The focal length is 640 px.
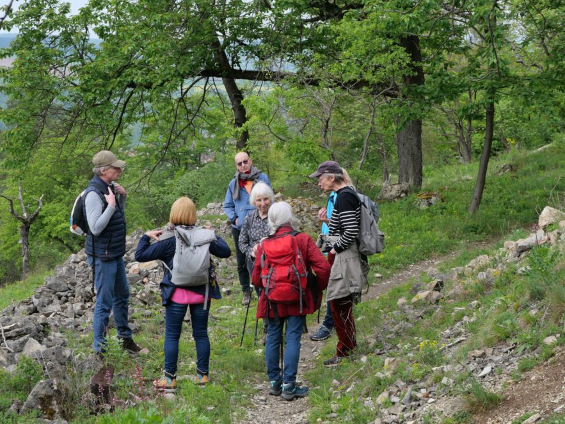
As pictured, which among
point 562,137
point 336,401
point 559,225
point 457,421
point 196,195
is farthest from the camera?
point 196,195

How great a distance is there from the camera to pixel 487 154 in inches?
538

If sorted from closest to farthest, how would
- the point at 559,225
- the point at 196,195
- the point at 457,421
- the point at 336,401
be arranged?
the point at 457,421, the point at 336,401, the point at 559,225, the point at 196,195

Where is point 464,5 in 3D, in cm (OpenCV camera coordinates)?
(324, -368, 1137)

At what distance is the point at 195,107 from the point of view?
18.0 meters

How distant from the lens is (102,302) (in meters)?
6.88

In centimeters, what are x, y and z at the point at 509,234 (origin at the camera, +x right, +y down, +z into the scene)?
(431, 43, 1223)

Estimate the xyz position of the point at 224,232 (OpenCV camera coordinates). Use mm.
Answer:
(-1420, 495, 15772)

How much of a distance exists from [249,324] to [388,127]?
316 inches

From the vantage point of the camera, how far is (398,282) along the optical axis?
11.0 meters

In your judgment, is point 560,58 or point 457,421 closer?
point 457,421

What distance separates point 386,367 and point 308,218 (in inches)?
389

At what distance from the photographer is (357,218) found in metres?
6.82

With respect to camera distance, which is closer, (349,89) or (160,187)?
(349,89)

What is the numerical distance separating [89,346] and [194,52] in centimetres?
908

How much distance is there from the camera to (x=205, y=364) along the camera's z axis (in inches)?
260

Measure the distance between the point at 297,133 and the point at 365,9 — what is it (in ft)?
15.8

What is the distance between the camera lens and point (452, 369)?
18.7 ft

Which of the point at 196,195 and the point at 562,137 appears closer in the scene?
the point at 562,137

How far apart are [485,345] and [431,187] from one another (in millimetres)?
12116

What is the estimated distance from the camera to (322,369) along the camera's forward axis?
7012mm

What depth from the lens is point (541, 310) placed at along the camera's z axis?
18.9 feet

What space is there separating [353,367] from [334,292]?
80cm
